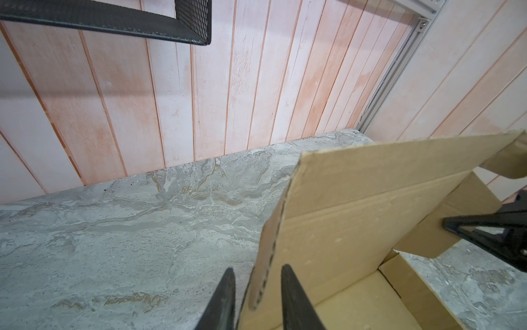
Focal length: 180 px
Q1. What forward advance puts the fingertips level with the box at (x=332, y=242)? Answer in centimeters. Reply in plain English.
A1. The box at (x=332, y=242): 4.9 cm.

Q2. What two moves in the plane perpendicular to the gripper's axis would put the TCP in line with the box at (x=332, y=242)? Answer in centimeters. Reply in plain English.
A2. It's 6.2 cm to the right and 3.0 cm down.

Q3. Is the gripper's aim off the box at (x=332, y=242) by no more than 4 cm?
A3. no

